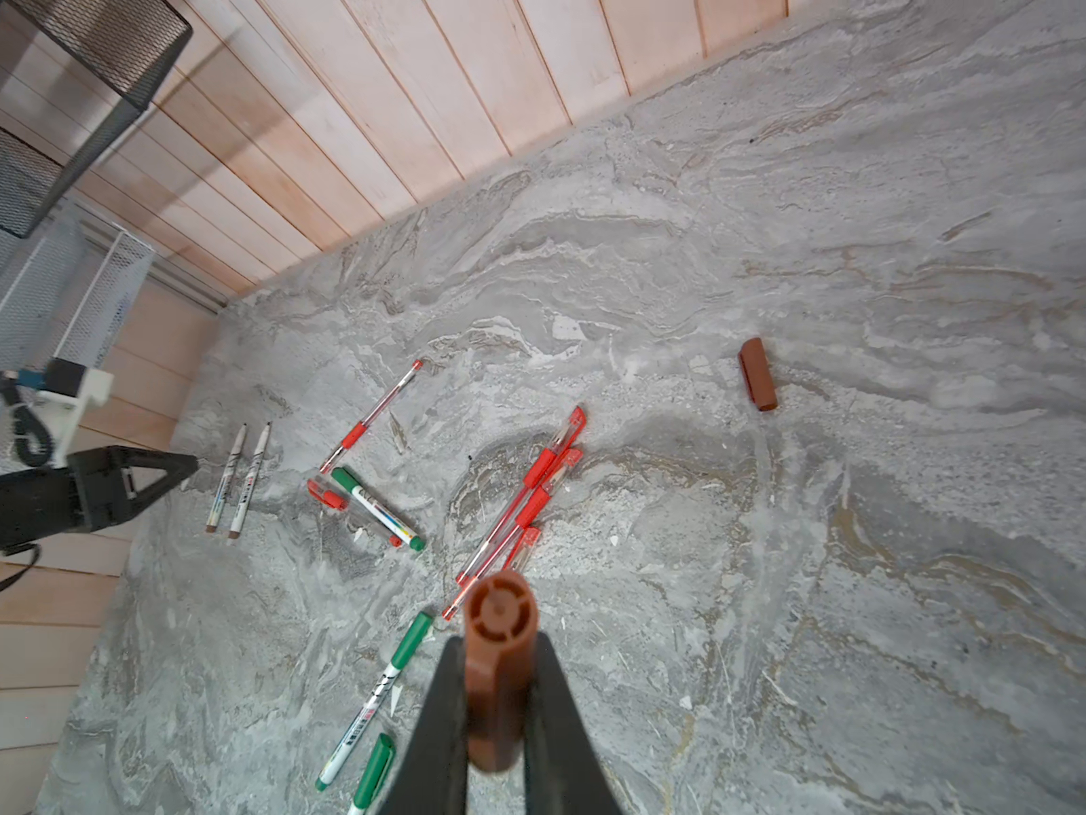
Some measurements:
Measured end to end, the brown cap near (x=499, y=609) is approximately 3.5 cm.
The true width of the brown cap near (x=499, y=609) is 1.1 cm.
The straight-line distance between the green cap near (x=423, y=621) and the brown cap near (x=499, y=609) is 29.2 cm.
